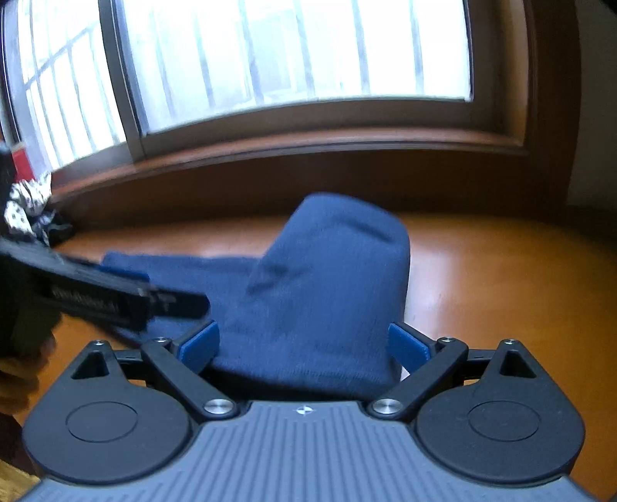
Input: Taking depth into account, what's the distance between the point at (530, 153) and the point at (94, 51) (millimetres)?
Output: 816 mm
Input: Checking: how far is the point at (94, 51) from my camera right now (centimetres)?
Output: 38.0 cm
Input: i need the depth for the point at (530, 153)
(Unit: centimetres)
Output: 27.9 cm
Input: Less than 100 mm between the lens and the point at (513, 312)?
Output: no
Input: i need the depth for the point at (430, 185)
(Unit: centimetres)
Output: 34.2 cm
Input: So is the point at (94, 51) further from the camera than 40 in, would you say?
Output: no
